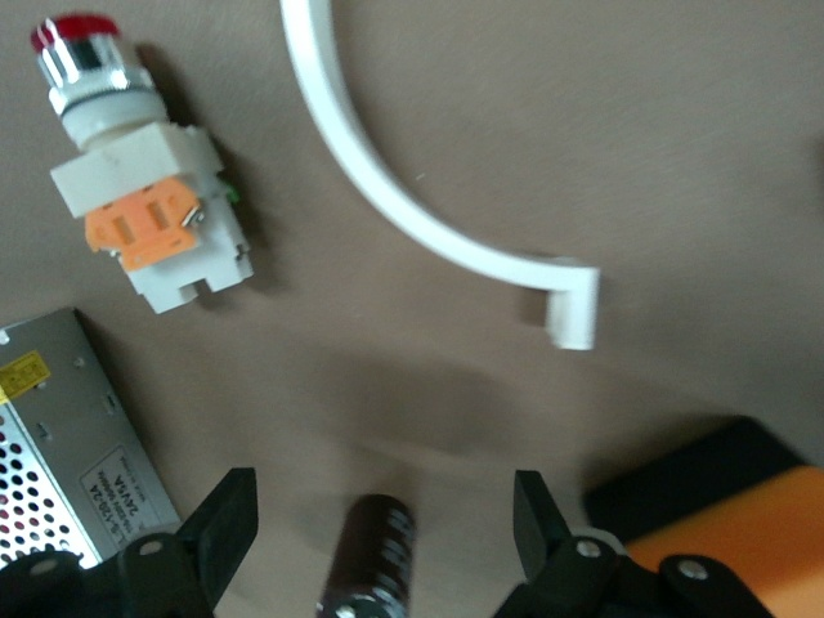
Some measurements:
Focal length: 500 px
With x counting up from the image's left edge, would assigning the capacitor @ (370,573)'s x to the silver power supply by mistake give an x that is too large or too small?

Too large.

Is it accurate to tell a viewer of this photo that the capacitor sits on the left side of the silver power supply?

No.

